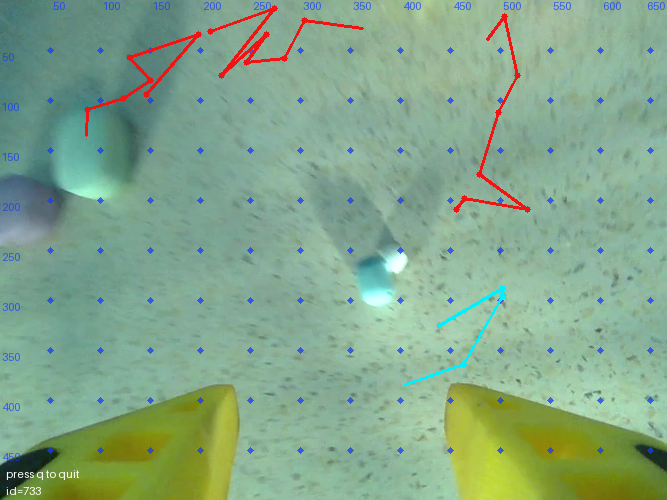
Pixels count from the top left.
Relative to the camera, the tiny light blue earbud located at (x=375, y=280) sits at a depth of 17.1cm.
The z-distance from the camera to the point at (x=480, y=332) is 16.5cm.
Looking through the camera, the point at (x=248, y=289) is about 20.8cm away.
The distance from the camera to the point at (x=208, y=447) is 7.4cm.
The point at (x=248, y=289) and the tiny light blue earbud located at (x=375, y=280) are 7.1cm apart.
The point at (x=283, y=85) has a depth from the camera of 22.4cm.
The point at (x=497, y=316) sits 16.4cm from the camera.
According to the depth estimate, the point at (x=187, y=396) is 8.4cm from the camera.
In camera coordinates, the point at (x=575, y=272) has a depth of 15.7cm.
